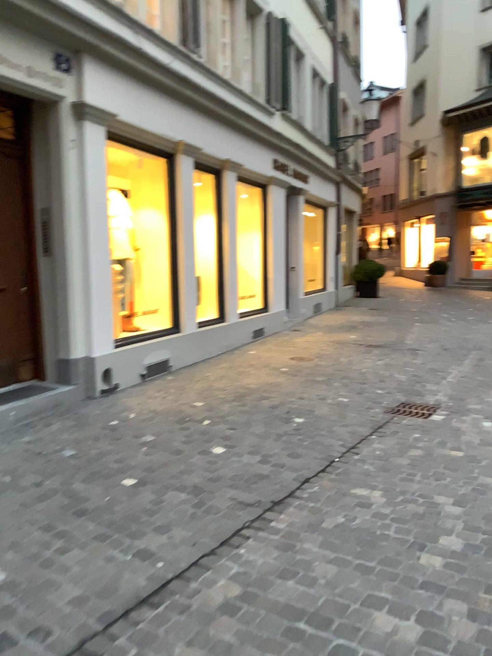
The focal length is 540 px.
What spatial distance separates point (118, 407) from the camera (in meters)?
4.87

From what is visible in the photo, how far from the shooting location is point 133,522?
9.27ft

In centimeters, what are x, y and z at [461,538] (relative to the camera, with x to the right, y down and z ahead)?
(103, 103, 257)

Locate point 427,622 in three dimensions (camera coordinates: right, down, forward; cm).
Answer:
(68, 111, 199)

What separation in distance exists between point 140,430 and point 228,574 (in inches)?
80.6

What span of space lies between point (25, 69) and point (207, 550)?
12.8 feet

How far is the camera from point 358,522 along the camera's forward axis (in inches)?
110

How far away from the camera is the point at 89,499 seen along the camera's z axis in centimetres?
308

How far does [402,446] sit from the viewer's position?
3914 millimetres

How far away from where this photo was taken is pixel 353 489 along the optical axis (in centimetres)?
320

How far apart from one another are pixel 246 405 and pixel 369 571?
8.90 feet

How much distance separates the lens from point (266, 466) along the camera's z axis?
3594mm

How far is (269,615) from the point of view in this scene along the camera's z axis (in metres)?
2.08

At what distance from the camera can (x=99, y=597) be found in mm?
2219

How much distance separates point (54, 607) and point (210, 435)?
2093mm

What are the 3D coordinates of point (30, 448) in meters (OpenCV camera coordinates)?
(-1.53, 0.91, 3.86)
